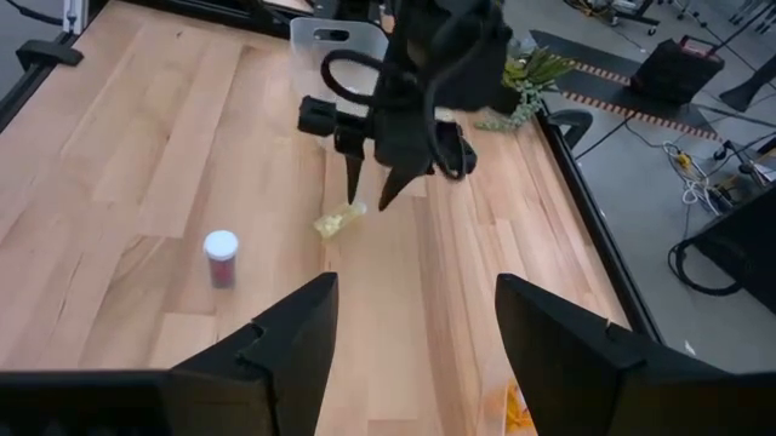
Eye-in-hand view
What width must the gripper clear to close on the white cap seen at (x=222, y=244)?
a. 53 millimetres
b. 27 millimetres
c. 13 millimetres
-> b
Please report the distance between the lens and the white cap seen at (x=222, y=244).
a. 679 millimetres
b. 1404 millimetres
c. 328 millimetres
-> c
